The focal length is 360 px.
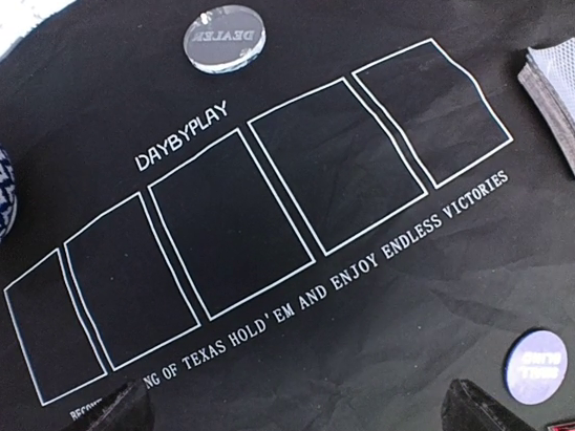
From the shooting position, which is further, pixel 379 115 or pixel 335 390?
pixel 379 115

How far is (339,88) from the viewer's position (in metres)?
0.218

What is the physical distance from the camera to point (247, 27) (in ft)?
0.760

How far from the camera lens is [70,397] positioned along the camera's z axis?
0.633ft

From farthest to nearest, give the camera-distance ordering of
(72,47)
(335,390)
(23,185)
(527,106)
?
(72,47)
(23,185)
(527,106)
(335,390)

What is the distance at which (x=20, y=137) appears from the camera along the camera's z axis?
0.803ft

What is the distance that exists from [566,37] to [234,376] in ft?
1.172

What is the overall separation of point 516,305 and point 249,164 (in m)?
0.183

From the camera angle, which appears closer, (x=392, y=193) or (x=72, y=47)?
(x=392, y=193)

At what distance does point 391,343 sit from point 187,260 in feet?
0.414

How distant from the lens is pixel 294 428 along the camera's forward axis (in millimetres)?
177

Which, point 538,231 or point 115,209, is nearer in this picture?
point 538,231

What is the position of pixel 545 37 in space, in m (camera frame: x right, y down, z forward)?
(0.205, -0.145, 0.211)

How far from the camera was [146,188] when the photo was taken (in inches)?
8.59

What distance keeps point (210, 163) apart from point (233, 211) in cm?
3.5

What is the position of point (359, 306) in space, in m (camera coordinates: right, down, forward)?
(0.039, 0.050, 0.189)

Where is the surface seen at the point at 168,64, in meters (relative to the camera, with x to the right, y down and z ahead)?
(-0.088, -0.111, 0.238)

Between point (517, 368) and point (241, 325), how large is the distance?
0.546 ft

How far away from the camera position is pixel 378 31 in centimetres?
22.5

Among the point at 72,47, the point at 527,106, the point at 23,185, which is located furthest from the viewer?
the point at 72,47

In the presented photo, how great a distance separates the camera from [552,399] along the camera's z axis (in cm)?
16.0

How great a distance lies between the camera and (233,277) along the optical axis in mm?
200

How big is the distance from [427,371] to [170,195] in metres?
0.185
